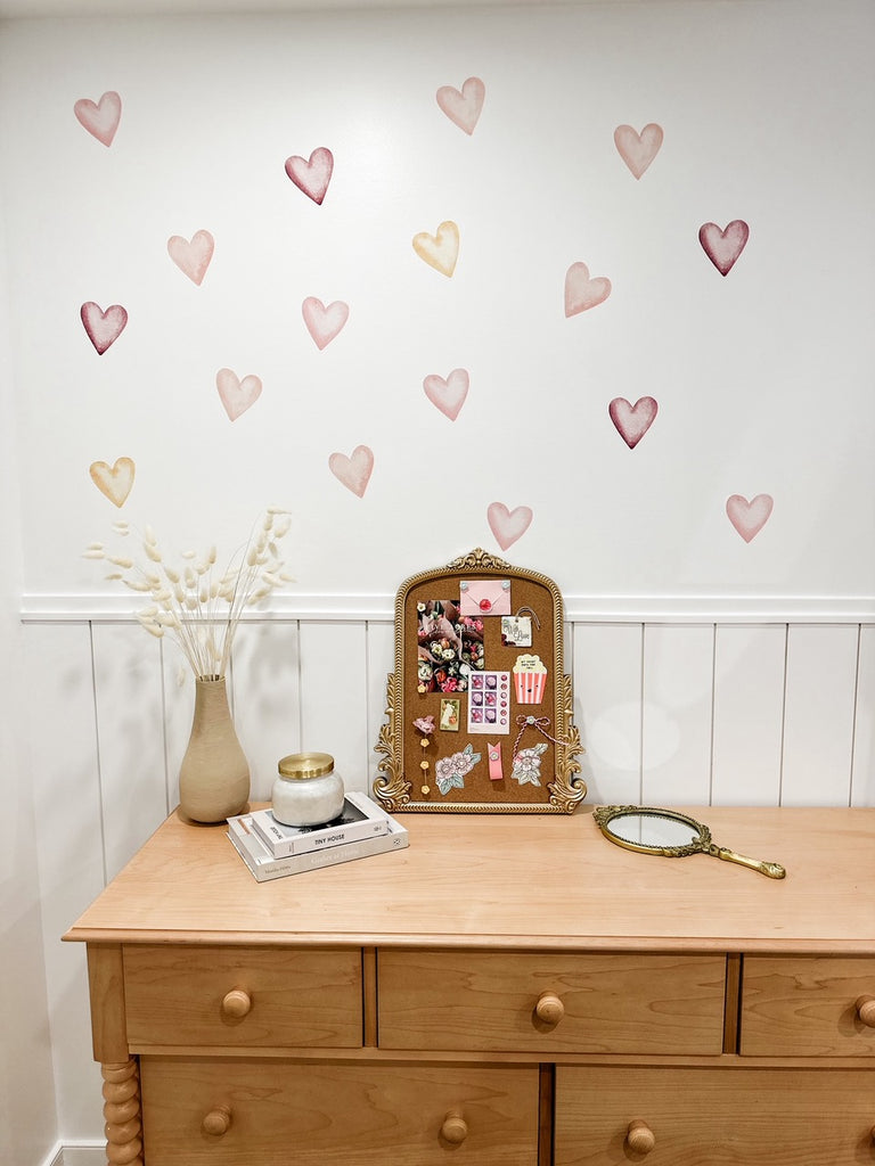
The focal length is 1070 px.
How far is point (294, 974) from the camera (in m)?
1.414
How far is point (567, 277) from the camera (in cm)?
172.2
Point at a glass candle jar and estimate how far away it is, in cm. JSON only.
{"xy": [307, 789], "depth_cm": 157.9}
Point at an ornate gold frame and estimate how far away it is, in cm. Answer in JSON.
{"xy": [403, 714], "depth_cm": 174.5}
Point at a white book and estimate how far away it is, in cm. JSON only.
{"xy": [307, 859], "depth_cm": 154.5}
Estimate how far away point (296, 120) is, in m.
1.711
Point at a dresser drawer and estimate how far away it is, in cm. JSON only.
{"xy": [552, 1002], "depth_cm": 138.2}
